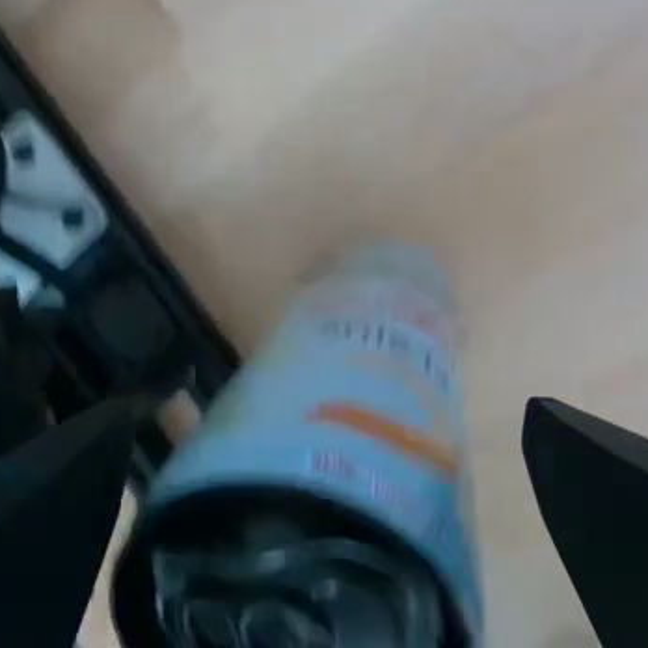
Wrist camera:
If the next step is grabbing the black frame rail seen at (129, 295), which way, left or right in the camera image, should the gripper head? Left
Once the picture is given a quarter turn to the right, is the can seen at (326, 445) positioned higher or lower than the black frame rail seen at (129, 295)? Lower
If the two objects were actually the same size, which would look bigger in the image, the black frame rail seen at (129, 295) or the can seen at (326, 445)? The can
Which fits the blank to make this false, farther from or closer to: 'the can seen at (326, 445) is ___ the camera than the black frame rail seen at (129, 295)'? Farther from
